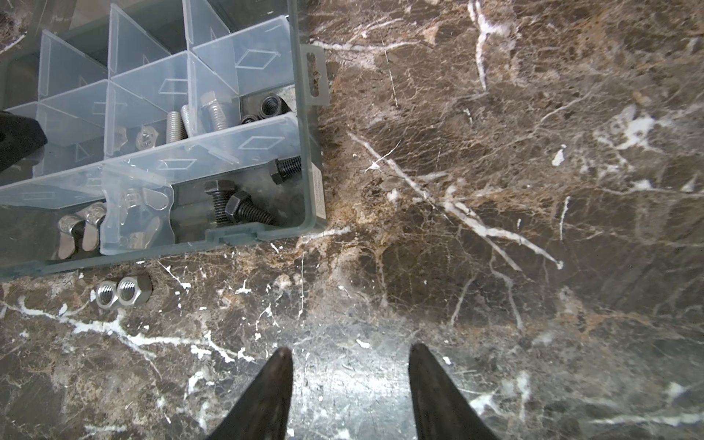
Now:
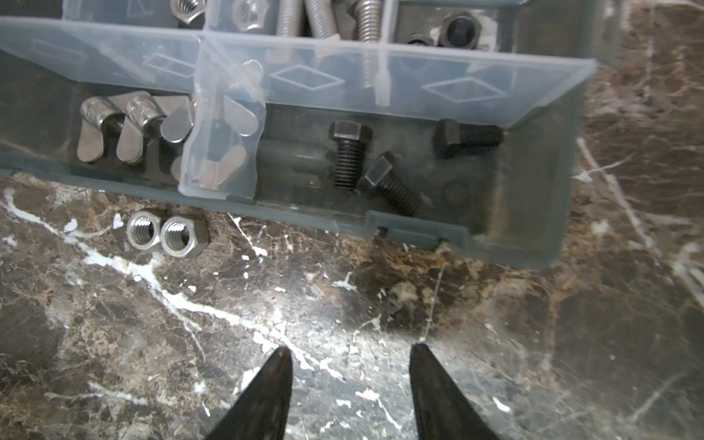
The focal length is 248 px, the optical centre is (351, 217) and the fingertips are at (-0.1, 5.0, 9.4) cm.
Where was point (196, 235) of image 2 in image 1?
[140, 286]
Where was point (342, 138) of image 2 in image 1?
[211, 192]
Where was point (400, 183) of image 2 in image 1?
[255, 208]
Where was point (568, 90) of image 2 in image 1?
[300, 128]
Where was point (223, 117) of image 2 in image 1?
[144, 202]
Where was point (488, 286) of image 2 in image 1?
[334, 259]
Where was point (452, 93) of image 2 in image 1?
[258, 146]
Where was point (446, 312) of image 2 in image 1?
[312, 287]
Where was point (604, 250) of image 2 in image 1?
[399, 210]
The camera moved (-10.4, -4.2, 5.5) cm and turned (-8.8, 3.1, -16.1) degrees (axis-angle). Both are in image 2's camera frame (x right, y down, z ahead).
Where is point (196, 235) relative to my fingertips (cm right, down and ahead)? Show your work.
In image 1: (140, 286)
Lens distortion: small
Without the rotation = (140, 286) rotated by (8.8, -3.1, 16.1) degrees = (113, 185)
Disparity in x = 113 - 196 = -83 px
Pixels from centre = 113 - 351 = -238 px
Depth = (focal length * move right - pixels from centre * move ahead) / disparity = (248 * (-10.4) - (-238) * 5.5) / (-83) = (-2579.2 - (-1309)) / (-83) = -1270.2 / (-83) = 15.3 cm
Right of the camera = (x - centre x) * depth / focal length = (196 - 351) * 15.3 / 248 = -9.6 cm
Down from the camera = (y - centre y) * depth / focal length = (235 - 217) * 15.3 / 248 = 1.1 cm
Offset = (right, down, depth) - fingertips = (-9.6, 1.1, 15.3) - (-0.1, 5.0, 9.4) = (-9.5, -3.9, 5.9) cm
Would closing now pinch that exact spot? no
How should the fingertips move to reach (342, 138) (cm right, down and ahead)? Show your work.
In image 1: (211, 192)
Lens distortion: small
Without the rotation = (211, 192) rotated by (8.8, -3.1, 16.1) degrees = (206, 108)
Disparity in x = 206 - 342 = -136 px
Pixels from centre = 206 - 351 = -145 px
Depth = (focal length * move right - pixels from centre * move ahead) / disparity = (248 * (-10.4) - (-145) * 5.5) / (-136) = (-2579.2 - (-797.5)) / (-136) = -1781.7 / (-136) = 13.1 cm
Right of the camera ≈ -0.5 cm
Down from the camera ≈ -3.9 cm
Offset = (right, down, depth) - fingertips = (-0.5, -3.9, 13.1) - (-0.1, 5.0, 9.4) = (-0.4, -8.9, 3.7) cm
Would closing now pinch that exact spot? no
